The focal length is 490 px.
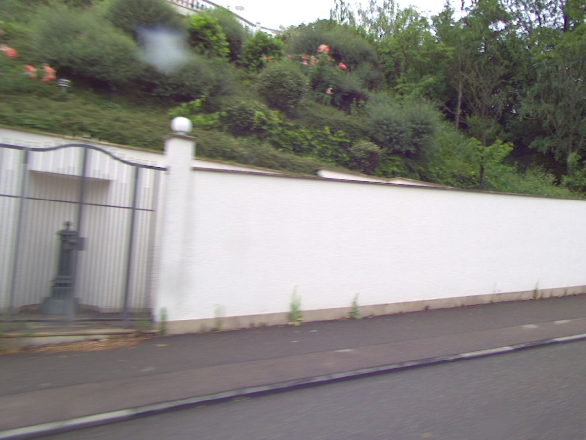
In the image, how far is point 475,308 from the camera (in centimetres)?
893

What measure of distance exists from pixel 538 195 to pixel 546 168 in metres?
3.80

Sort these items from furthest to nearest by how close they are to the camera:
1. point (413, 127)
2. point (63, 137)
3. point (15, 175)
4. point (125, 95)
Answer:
point (413, 127) > point (125, 95) > point (15, 175) > point (63, 137)

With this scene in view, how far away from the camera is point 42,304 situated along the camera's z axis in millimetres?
7073

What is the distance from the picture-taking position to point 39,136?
20.6ft

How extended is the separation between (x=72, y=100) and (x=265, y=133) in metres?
4.29

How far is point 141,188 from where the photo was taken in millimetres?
8401

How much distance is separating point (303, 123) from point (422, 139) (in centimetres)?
337

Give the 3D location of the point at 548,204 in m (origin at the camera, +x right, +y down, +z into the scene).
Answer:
(6.13, -0.36, 11.42)

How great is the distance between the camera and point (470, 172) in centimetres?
1509

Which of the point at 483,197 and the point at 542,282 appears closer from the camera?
the point at 483,197

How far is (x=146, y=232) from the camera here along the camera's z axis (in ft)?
22.7

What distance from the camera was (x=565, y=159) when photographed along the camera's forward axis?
543 inches

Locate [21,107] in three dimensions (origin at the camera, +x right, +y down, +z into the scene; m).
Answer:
(-4.20, -1.67, 7.71)

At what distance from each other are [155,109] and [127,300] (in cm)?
449

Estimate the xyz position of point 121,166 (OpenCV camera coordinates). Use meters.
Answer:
(-2.87, -0.85, 8.26)

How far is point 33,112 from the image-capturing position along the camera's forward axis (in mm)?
7723

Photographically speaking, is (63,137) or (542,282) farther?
(542,282)

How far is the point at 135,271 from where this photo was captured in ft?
27.4

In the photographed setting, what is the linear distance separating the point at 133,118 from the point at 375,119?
6.93m

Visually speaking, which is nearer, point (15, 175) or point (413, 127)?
point (15, 175)

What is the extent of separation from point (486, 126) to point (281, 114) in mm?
8447

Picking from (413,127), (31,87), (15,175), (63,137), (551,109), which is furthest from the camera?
(551,109)
